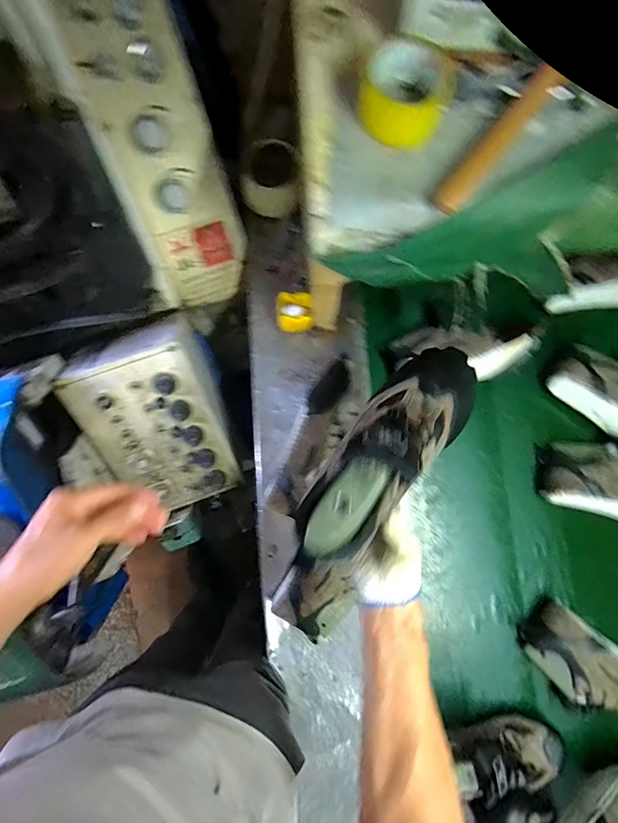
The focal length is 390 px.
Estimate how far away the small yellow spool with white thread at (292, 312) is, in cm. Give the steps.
Endpoints: (294, 292), (294, 333)
True size ≈ 7.9 cm
Apparent size = 333 - 292 = 41 px
Distance from the camera = focal length * true size / apparent size = 390 * 7.9 / 41 = 75.1 cm
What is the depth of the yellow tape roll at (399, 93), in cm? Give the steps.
Endpoints: (405, 37), (405, 149)
True size ≈ 12.8 cm
Apparent size = 149 - 37 = 112 px
Distance from the camera = focal length * true size / apparent size = 390 * 12.8 / 112 = 44.6 cm
